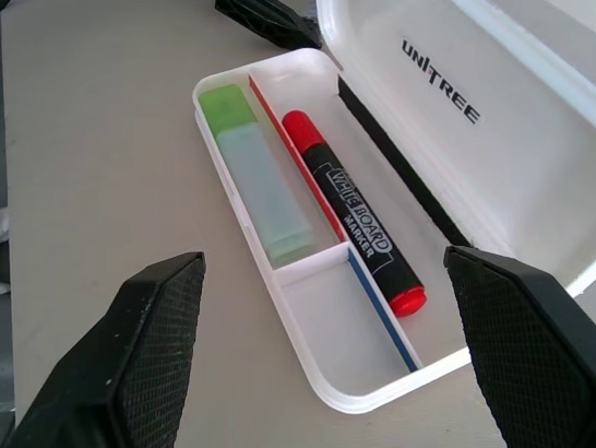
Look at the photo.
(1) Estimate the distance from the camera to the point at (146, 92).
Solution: 276 mm
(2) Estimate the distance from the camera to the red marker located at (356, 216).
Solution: 198 mm
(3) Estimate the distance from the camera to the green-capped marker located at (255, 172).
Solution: 217 mm
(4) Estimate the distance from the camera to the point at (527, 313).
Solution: 70 mm
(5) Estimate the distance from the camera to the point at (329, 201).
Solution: 206 mm
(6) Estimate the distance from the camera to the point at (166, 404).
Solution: 73 mm
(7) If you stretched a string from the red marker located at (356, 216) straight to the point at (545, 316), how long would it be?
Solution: 133 mm
